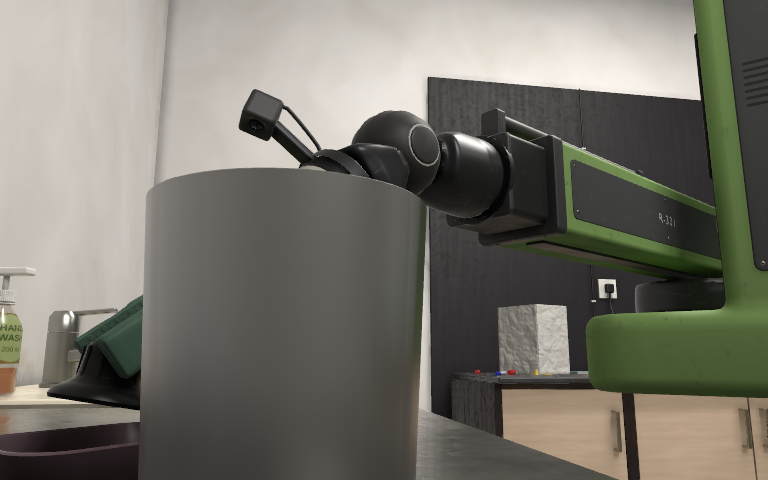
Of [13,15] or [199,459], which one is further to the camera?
[13,15]

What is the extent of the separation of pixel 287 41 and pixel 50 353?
6.233ft

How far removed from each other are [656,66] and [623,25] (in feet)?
0.852

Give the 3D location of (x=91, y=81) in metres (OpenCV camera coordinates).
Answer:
(-0.774, -0.420, 1.568)

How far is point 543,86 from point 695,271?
2148 millimetres

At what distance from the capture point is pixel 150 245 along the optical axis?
5.29 inches

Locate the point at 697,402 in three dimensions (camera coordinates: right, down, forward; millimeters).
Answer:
(1082, 561, 2045)

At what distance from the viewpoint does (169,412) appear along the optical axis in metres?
0.121

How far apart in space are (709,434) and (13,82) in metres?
2.249

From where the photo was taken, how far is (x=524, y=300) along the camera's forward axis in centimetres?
253.9

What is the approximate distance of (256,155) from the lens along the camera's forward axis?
2.473m

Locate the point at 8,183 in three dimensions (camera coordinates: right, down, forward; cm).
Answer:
(-70.7, -10.6, 111.5)

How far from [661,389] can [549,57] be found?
2.457 m

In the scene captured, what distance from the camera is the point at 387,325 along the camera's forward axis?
12.9 cm

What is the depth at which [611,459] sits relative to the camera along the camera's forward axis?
195.3cm

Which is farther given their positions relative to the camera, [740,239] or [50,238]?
[50,238]

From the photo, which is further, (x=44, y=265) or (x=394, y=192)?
(x=44, y=265)

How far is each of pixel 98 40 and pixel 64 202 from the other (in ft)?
1.639

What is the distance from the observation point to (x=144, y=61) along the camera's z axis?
214.4 centimetres

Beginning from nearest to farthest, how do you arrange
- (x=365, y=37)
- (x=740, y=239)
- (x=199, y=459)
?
(x=199, y=459) → (x=740, y=239) → (x=365, y=37)

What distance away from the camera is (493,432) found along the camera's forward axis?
1923 millimetres

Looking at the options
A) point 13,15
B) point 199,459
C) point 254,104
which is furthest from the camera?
point 13,15

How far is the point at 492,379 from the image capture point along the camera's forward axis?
1957 millimetres
